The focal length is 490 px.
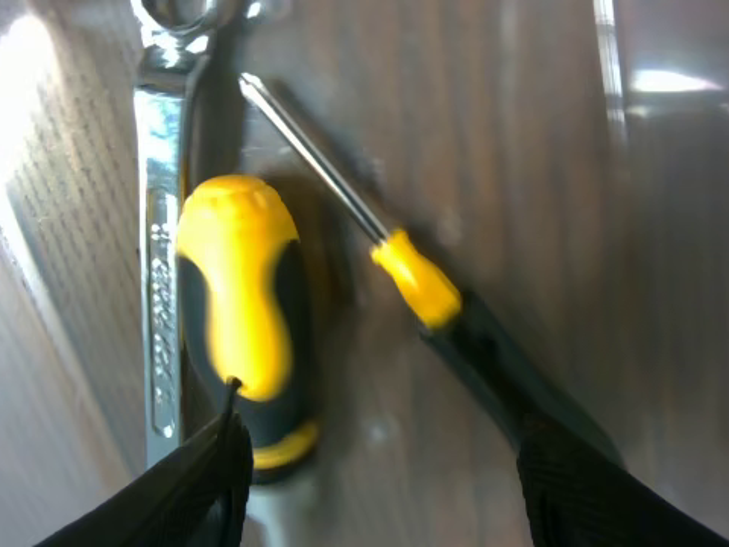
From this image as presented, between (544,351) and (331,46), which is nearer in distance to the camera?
(331,46)

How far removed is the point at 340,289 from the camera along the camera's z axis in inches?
5.49

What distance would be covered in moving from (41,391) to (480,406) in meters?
0.129

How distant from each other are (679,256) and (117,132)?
0.159m

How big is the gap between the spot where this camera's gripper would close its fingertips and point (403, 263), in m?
0.050

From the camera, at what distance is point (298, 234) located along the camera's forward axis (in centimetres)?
13.4

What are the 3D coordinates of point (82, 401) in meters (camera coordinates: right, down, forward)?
(-0.082, 0.037, 0.145)

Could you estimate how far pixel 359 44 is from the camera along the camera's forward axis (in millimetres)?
123

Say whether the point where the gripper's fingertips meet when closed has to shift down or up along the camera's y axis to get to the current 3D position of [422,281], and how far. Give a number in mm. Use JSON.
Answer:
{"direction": "up", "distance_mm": 32}

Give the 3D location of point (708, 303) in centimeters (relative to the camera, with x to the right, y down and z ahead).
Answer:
(10.5, 0.9, 14.6)

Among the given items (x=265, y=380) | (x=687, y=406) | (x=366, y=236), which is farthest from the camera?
(x=687, y=406)

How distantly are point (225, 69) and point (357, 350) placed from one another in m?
0.083

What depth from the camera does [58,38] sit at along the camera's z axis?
12.0cm

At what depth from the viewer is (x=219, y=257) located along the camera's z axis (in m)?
0.108

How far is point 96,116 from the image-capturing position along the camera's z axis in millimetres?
125

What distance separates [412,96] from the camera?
12.6 cm

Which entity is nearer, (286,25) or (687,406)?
(286,25)

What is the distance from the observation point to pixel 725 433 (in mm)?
159

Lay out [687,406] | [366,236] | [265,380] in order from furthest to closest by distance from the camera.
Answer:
[687,406] → [366,236] → [265,380]

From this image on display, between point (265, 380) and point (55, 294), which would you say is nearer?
point (265, 380)

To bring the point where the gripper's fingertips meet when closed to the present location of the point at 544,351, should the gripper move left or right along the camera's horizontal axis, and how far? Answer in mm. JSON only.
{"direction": "right", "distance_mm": 51}

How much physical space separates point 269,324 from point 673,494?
152mm

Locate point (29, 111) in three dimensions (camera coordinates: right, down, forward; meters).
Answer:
(-0.083, -0.040, 0.124)

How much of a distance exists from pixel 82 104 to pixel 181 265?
50 millimetres

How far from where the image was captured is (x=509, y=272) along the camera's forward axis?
5.52 inches

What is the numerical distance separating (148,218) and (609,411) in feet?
0.480

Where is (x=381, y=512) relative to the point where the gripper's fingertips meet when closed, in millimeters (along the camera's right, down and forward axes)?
(2, 44, 66)
